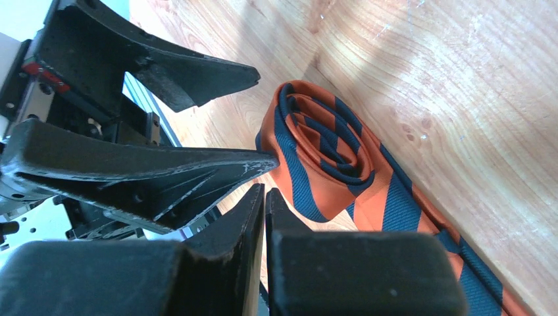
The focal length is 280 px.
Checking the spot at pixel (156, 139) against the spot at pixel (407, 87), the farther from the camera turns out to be the spot at pixel (156, 139).
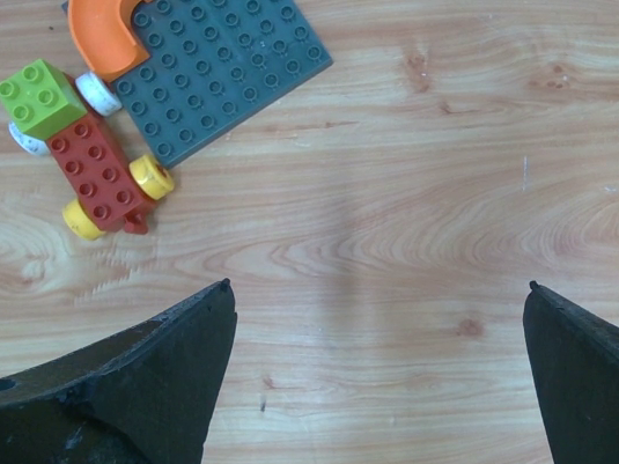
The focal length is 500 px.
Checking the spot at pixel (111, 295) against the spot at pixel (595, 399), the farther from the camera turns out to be the spot at pixel (111, 295).
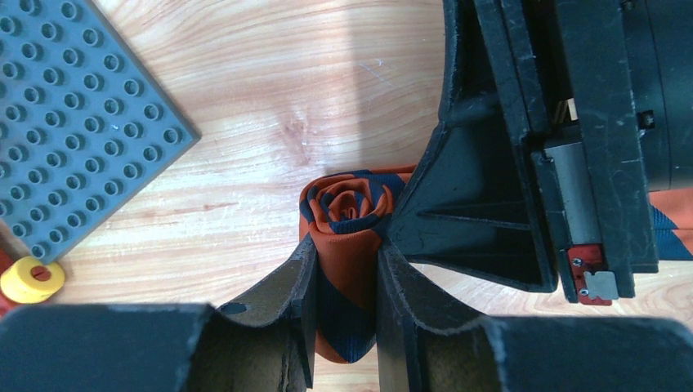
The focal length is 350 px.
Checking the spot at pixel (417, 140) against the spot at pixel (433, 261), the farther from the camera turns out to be the spot at pixel (417, 140).
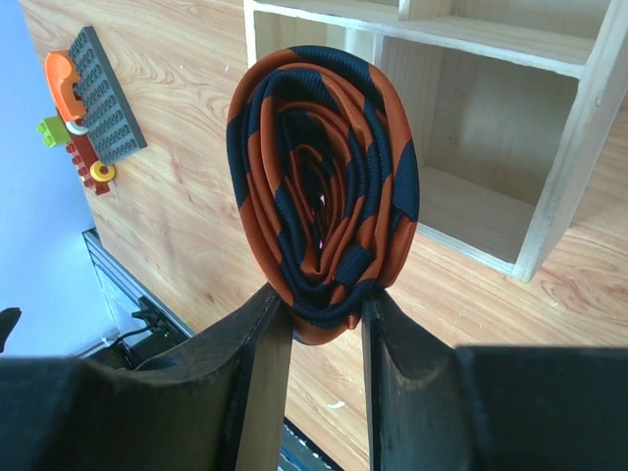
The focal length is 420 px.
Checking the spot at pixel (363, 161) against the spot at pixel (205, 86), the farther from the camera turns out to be the spot at pixel (205, 86).
